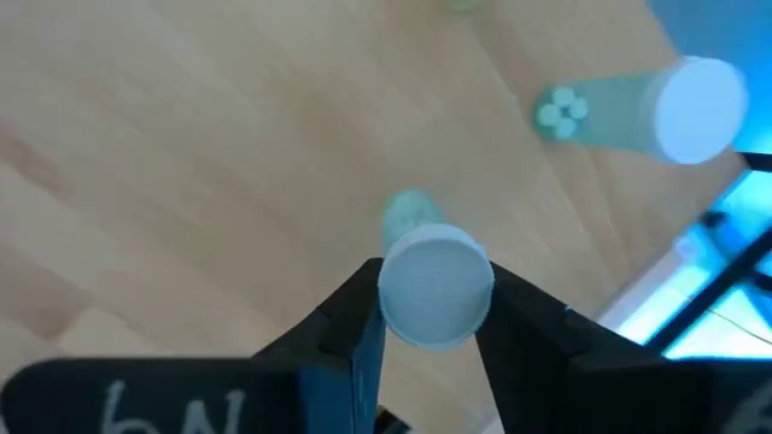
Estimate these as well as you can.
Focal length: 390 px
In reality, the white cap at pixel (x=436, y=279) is 26 mm wide.
